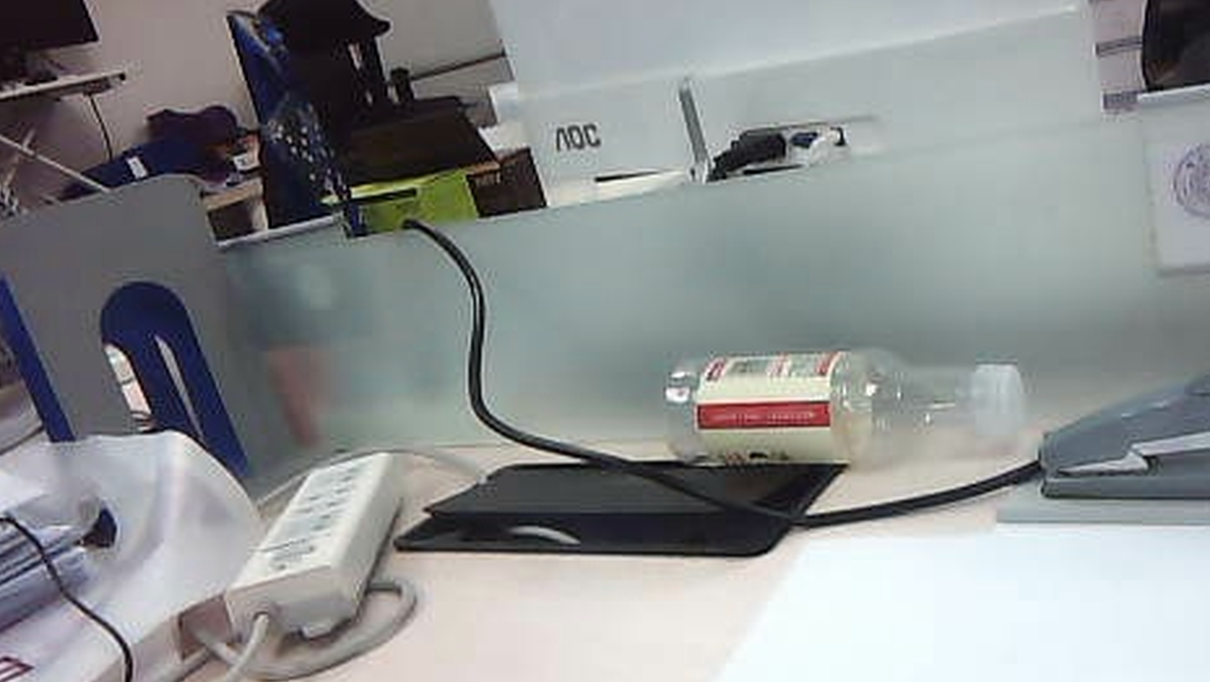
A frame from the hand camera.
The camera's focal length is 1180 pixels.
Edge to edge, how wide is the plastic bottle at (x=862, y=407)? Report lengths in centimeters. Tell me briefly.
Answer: Approximately 6.1 centimeters.
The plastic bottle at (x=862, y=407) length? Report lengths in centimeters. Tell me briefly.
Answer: About 20.5 centimeters.
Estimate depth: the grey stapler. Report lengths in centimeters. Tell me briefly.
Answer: It's about 53.0 centimeters away.
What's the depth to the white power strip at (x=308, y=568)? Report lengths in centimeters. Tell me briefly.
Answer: The white power strip at (x=308, y=568) sits about 61.1 centimeters away.
